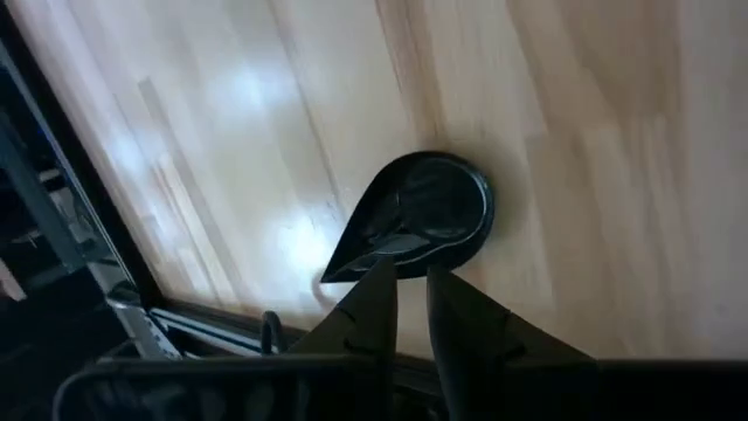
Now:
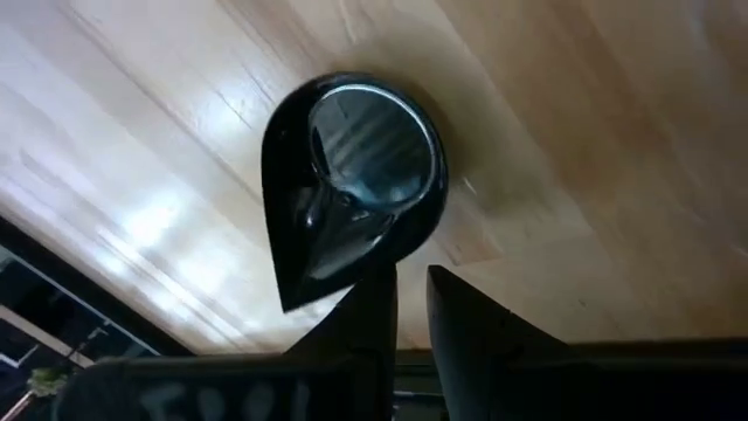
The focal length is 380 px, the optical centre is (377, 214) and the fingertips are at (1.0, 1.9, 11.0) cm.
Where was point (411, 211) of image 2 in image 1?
[450, 248]
